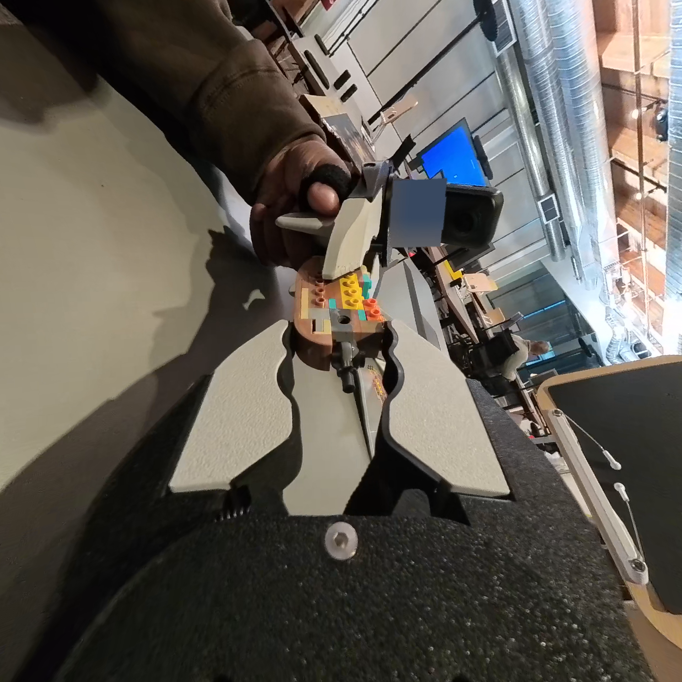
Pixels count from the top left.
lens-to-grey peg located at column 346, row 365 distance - 11.5 cm.
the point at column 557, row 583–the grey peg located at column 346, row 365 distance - 8.1 cm.
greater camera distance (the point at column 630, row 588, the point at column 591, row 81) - The point at column 591, row 81.
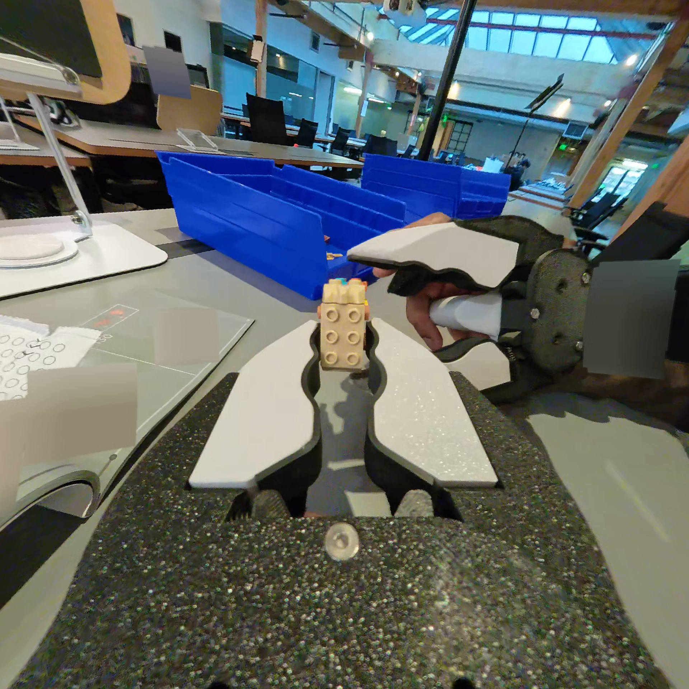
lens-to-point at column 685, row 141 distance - 111.7 cm.
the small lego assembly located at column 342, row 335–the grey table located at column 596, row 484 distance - 24.2 cm.
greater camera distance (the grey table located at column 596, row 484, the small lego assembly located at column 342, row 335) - The grey table.
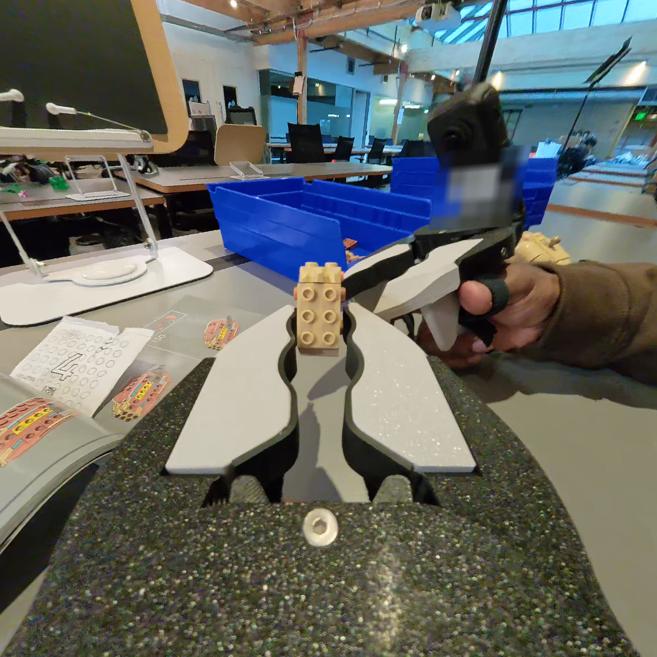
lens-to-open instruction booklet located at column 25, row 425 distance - 14.8 cm.
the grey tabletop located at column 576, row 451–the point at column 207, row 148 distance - 274.9 cm.
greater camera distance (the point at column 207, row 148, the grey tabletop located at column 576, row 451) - The point at column 207, row 148.
